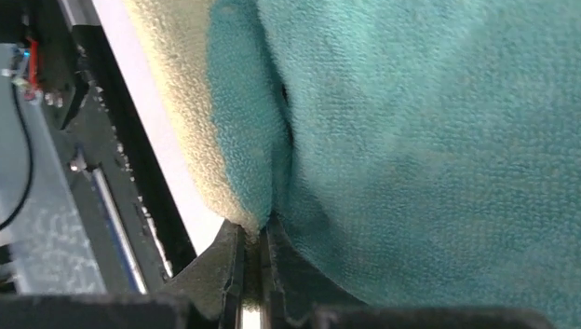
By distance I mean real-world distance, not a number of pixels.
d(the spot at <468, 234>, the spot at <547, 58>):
4 cm
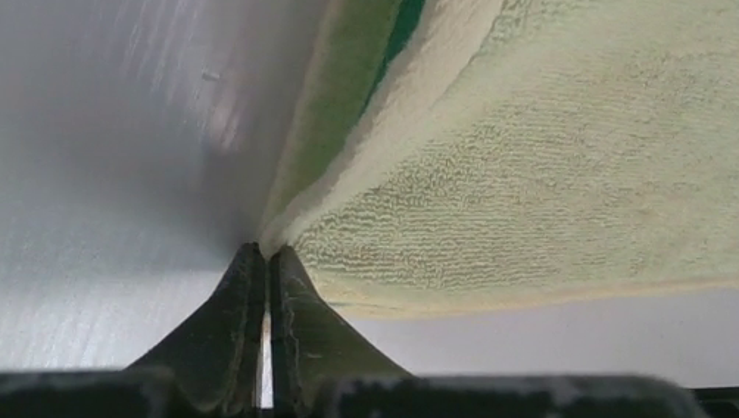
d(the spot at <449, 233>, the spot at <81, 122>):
10 cm
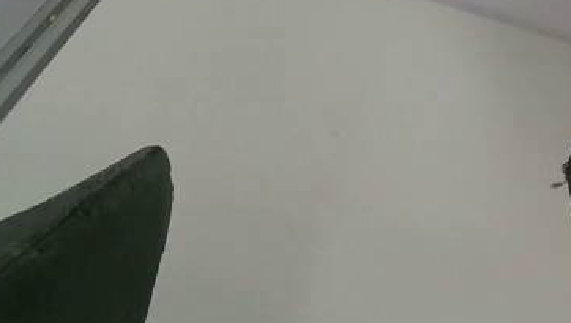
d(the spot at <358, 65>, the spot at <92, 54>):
23 cm
